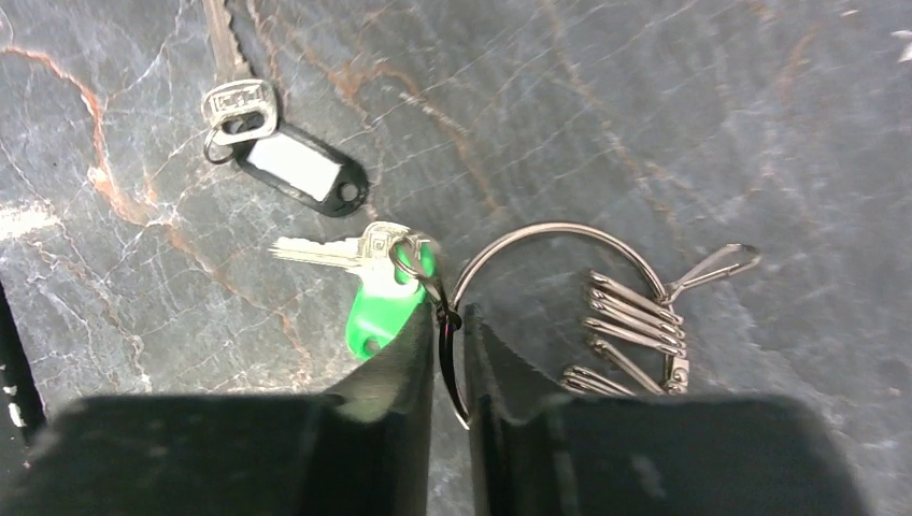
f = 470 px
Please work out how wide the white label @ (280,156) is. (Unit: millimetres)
14 mm
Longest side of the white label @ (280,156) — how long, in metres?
0.030 m
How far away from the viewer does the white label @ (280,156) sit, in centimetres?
15.9 cm
